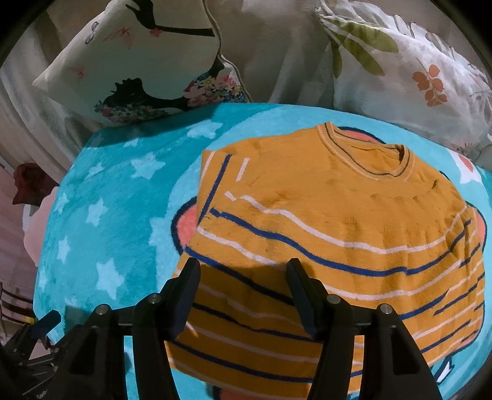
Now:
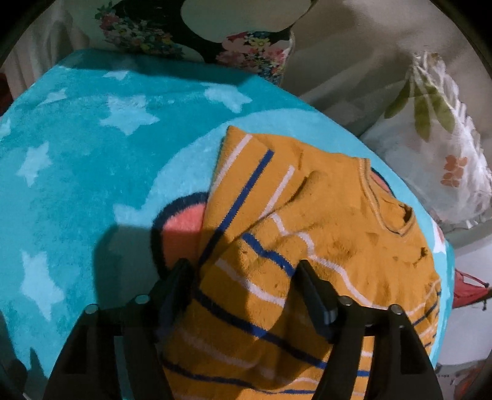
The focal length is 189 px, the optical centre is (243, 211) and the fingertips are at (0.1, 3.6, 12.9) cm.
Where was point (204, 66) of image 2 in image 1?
[185, 113]
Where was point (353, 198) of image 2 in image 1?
[321, 161]
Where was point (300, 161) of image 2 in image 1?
[260, 151]
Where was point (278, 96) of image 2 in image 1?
[244, 110]
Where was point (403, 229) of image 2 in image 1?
[398, 169]
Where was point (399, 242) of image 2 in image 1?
[396, 184]
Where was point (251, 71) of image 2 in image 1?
[217, 102]
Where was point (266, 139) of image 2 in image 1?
[232, 147]
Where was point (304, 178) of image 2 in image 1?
[261, 162]
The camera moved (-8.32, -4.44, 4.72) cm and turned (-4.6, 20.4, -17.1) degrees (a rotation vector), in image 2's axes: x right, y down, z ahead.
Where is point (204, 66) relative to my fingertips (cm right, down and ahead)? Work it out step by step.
In image 1: (185, 113)
Lens distortion: large, but it has little effect on this depth
Without the rotation = (185, 113) rotated by (4.6, -20.4, 17.1) degrees = (139, 46)
Parallax in x = 139 - 204 = -65 px
Pixels from centre = 139 - 243 = -104 px
Depth = (focal length * move right - pixels from centre * move ahead) / parallax = (189 * (-8.32) - (-104) * 4.72) / (-65) = (-1572.48 - (-490.88)) / (-65) = -1081.6 / (-65) = 16.6 cm
Right of the camera ~ -4.5 cm
Down from the camera ~ -16.6 cm
From the fingertips = (right, down, depth) - fingertips = (-4.5, -16.6, 16.6) - (0.1, 3.6, 12.9) = (-4.6, -20.2, 3.7) cm
Is that point where the fingertips would close? no
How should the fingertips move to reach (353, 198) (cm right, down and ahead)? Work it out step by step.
In image 1: (321, 161)
Lens distortion: too large to triangulate
Depth ~ 16.6 cm
Right of the camera ~ 11.1 cm
Down from the camera ~ -1.3 cm
From the fingertips = (right, down, depth) - fingertips = (11.1, -1.3, 16.6) - (0.1, 3.6, 12.9) = (11.0, -4.9, 3.7) cm
Is that point where the fingertips would close? no
